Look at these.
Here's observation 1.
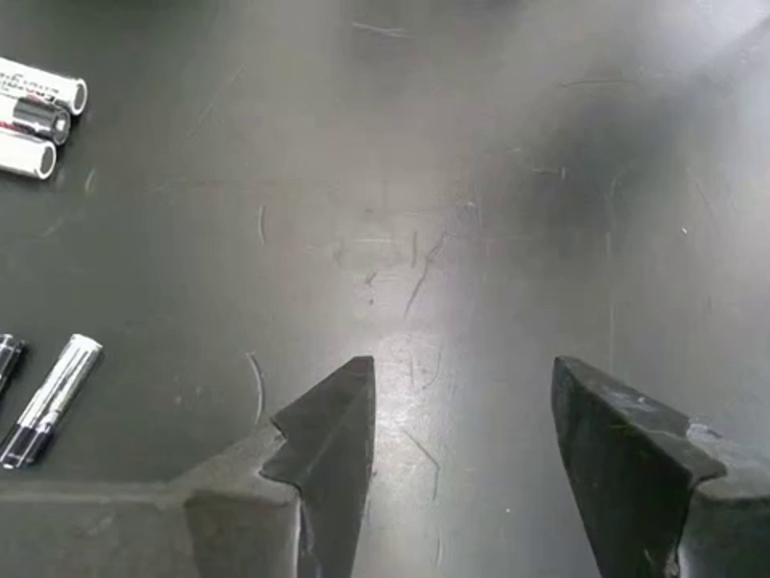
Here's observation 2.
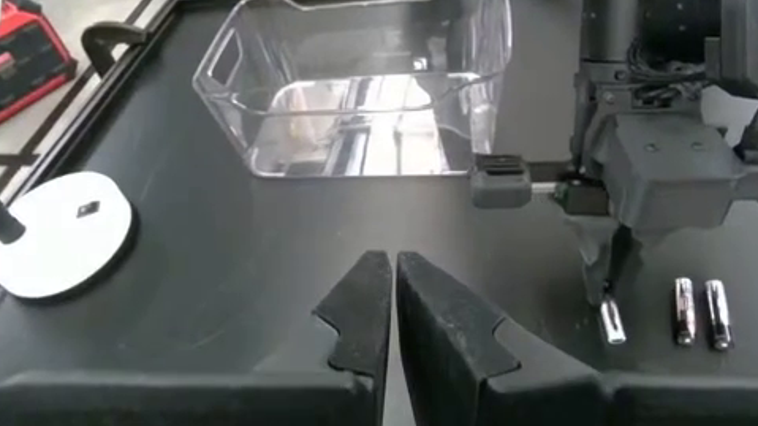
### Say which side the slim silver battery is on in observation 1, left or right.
left

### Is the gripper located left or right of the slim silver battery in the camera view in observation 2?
left

